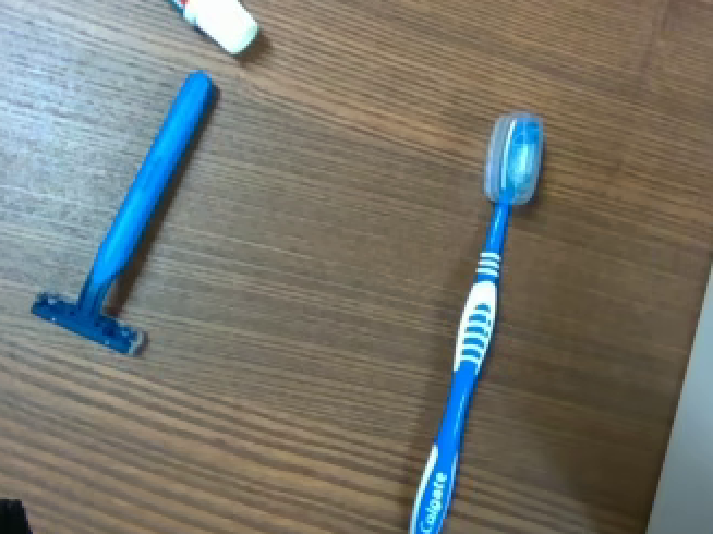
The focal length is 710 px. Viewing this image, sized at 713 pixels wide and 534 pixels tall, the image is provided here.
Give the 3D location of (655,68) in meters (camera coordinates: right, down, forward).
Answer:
(0.129, -0.086, 0.304)

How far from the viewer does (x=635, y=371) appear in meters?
0.30

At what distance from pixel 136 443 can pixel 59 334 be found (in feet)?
0.17

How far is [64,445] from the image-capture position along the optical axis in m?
0.28

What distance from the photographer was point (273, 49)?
29.3 centimetres

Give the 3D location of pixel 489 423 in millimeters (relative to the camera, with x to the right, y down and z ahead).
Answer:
(56, 66, 296)

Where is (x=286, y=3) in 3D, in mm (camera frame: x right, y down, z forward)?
(-28, -108, 293)

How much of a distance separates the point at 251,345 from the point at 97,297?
0.06 meters

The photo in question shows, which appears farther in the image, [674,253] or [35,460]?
[674,253]

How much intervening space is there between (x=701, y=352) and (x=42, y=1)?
30.5 centimetres

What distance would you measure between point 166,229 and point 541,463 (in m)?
0.18

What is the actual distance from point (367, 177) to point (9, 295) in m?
0.15

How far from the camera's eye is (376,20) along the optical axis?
29.6cm

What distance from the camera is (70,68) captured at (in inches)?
11.29

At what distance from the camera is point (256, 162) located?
291 millimetres

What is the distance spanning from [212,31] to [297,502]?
19.1cm

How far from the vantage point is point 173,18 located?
290 millimetres

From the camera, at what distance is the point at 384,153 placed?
0.29 m

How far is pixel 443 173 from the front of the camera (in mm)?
297
